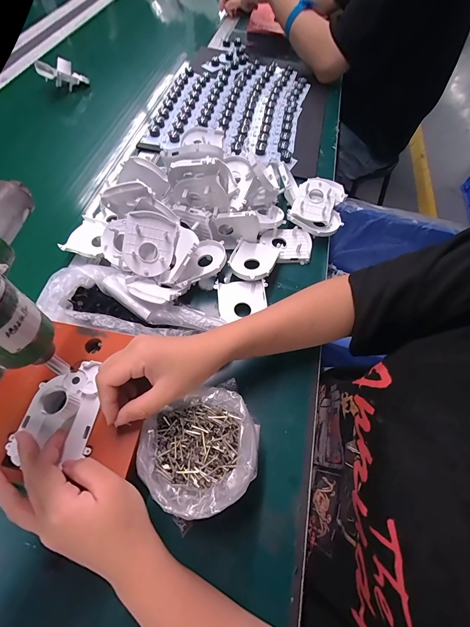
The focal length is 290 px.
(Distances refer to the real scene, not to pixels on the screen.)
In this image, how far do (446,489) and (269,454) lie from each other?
184mm

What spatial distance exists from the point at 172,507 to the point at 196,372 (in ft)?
0.36

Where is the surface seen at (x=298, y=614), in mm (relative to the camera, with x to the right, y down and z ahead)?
(59, 275, 270)

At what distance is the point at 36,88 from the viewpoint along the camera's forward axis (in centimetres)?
64.4

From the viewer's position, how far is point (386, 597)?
18.4 centimetres

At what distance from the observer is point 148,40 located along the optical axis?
4.241 feet

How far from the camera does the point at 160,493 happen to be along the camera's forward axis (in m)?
0.25

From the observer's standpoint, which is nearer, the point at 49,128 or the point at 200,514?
the point at 200,514

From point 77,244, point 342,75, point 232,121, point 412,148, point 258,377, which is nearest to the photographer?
point 258,377

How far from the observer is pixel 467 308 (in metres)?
0.23

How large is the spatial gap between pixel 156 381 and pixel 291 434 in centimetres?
18.3

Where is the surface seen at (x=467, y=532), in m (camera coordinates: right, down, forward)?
(0.137, 0.129, 0.174)

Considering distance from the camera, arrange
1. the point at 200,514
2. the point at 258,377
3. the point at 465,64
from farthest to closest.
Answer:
1. the point at 465,64
2. the point at 258,377
3. the point at 200,514

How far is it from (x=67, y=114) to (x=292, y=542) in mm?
923

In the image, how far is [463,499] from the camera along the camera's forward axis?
181mm

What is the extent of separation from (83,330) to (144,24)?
5.125 ft

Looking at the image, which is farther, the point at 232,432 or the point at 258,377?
the point at 258,377

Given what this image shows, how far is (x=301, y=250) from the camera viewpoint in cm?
47.4

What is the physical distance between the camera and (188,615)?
8.82 inches

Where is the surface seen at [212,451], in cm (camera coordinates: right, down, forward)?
(-2.0, 12.5, 26.8)

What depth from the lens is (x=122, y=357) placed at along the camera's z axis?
24.9 cm

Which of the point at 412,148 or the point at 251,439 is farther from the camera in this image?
the point at 412,148

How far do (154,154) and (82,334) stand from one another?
1.400 ft
